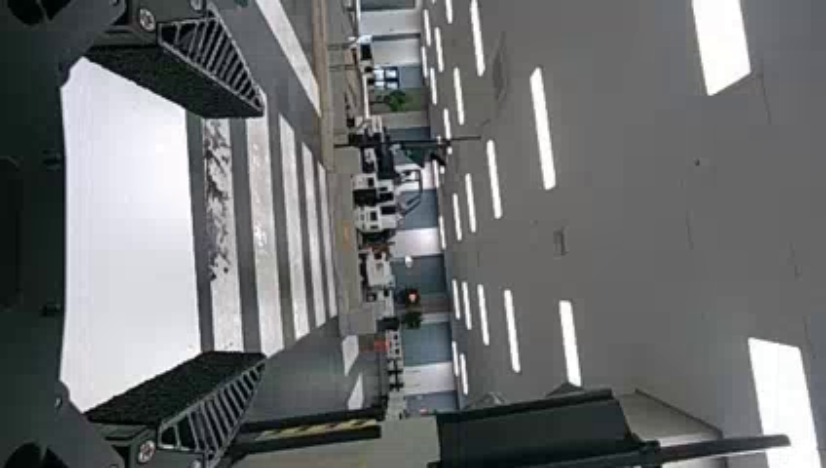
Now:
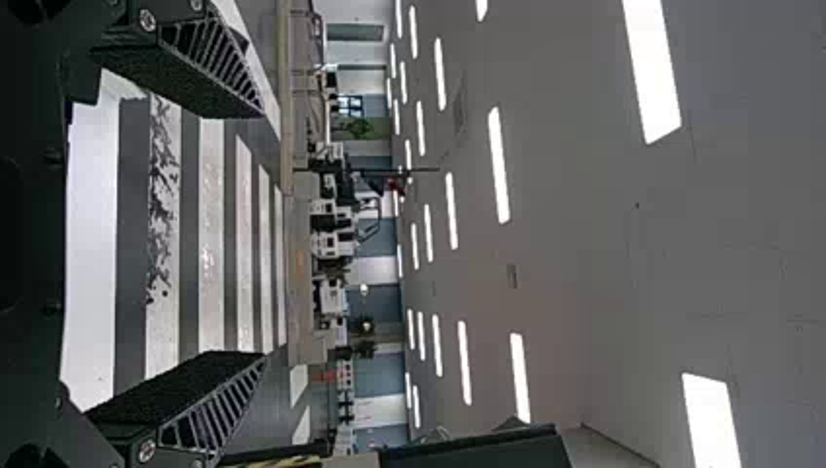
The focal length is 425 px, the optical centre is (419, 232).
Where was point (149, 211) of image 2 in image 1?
[206, 193]
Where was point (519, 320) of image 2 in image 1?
[568, 288]
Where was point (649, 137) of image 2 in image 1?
[711, 87]
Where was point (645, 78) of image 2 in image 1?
[707, 24]
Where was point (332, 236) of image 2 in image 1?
[375, 210]
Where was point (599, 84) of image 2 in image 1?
[652, 35]
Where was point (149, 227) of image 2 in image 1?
[207, 208]
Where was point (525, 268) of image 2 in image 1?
[573, 234]
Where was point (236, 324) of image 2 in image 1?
[291, 297]
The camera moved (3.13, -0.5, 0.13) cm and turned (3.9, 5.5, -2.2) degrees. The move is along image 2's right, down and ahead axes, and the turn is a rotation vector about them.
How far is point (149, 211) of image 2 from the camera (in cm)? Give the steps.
In image 1: (206, 193)
Lens distortion: small
With the camera's turn undone = (206, 193) rotated by (-3.9, -5.5, 2.2) degrees = (155, 211)
Shift in x = 155 − 149 = 6 px, too small to triangulate
Depth ≈ 231.3 cm
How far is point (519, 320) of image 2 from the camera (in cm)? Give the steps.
In image 1: (568, 288)
Lens distortion: small
With the camera's turn undone = (568, 288) rotated by (-3.9, -5.5, 2.2) degrees = (522, 321)
Shift in x = 522 − 519 = 3 px, too small to triangulate
Depth ≈ 427.5 cm
